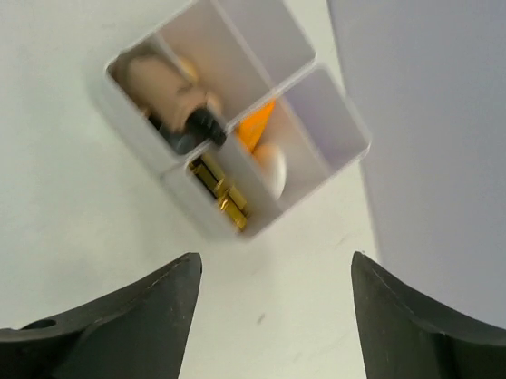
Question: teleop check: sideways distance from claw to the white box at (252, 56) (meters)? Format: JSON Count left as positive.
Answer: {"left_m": 0.029}

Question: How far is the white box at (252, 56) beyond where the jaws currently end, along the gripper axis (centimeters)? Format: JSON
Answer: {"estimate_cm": 22.7}

